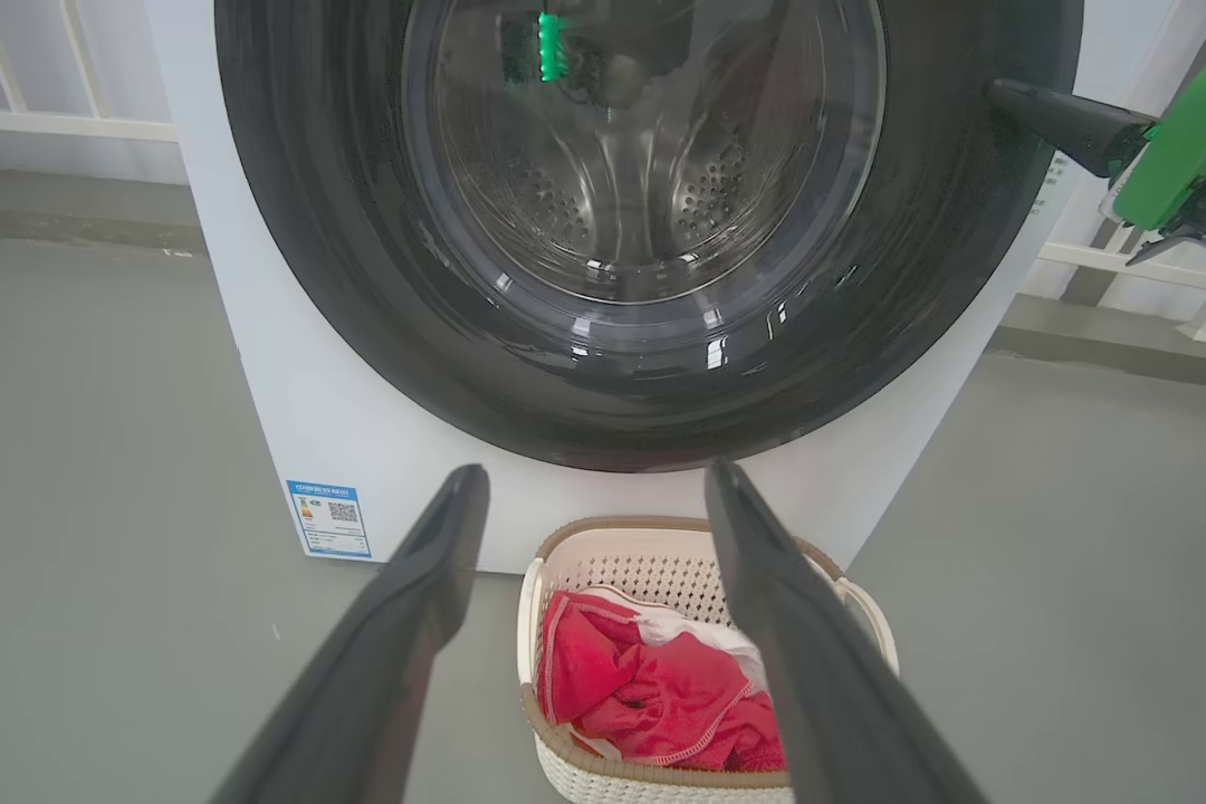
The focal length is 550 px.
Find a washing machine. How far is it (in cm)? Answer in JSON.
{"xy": [627, 236], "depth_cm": 42.9}
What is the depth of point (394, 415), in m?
0.480
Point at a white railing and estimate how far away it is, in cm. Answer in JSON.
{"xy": [86, 126], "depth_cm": 113.8}
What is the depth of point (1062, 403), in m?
1.158
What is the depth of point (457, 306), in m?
0.402
